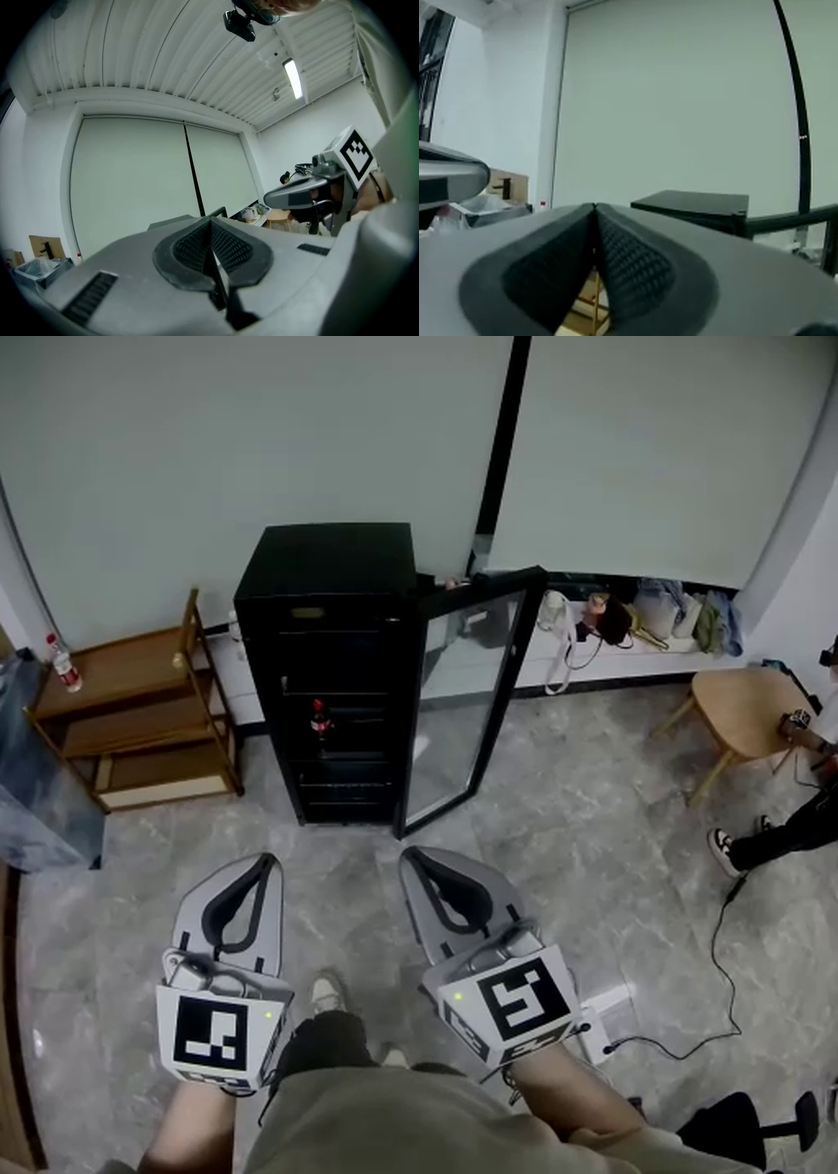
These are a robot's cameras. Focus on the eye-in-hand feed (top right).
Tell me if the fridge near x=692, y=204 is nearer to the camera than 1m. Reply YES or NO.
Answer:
YES.
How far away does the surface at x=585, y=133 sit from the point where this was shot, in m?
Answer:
It's 1.664m away.
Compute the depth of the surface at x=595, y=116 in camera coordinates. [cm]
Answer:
I'd estimate 162.3cm.
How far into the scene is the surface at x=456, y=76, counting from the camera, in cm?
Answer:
It's roughly 219.2cm from the lens.
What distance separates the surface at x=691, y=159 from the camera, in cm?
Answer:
It's about 140.6cm away.
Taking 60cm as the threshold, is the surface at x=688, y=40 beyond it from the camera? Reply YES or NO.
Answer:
YES.
